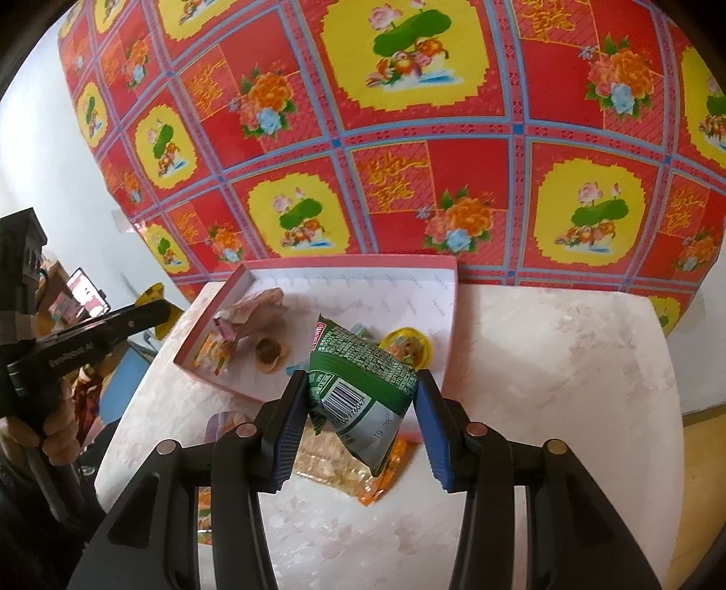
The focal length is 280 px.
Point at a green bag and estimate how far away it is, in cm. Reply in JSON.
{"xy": [359, 386], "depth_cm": 10.5}
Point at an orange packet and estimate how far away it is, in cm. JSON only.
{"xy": [336, 468], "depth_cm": 16.3}
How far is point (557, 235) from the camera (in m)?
0.204
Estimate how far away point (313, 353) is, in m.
0.118
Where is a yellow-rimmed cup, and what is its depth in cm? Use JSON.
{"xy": [409, 347], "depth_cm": 19.5}
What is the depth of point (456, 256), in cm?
26.2
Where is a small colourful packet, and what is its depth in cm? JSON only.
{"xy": [213, 352], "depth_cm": 26.5}
